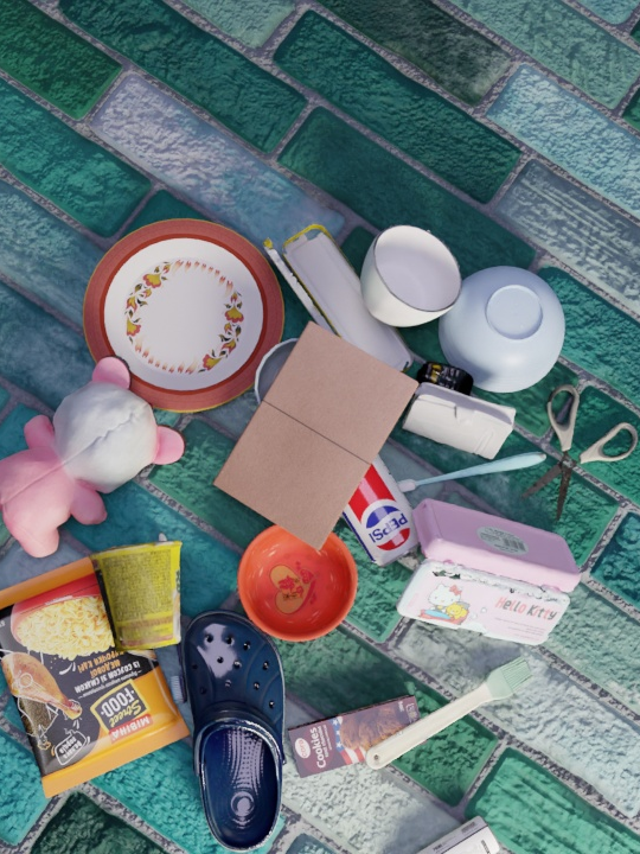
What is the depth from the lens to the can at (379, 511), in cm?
120.4
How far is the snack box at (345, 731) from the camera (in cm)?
117.6
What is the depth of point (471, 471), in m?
1.24
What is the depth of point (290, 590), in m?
1.17
